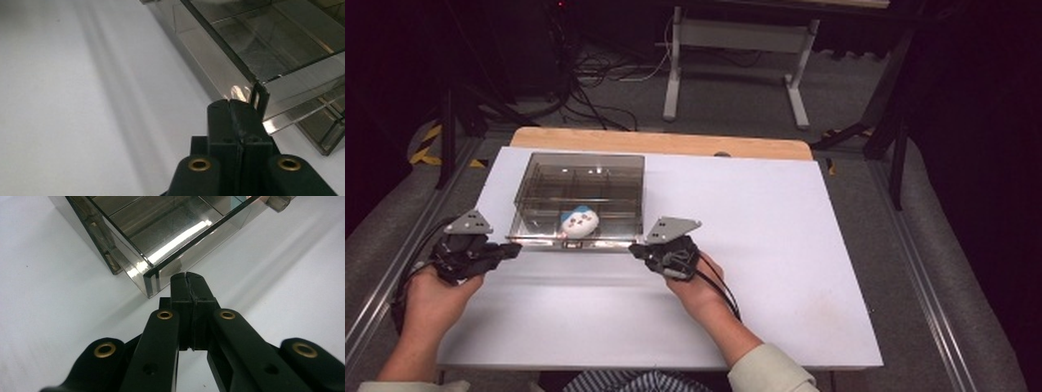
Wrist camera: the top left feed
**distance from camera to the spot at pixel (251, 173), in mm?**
73 mm

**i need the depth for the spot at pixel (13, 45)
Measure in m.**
0.26 m

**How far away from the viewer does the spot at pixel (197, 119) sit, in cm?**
20 cm

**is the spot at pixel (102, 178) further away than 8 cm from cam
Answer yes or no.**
Yes

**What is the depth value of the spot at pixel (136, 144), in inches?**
7 in

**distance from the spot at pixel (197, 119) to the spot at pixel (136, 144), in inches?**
2 in

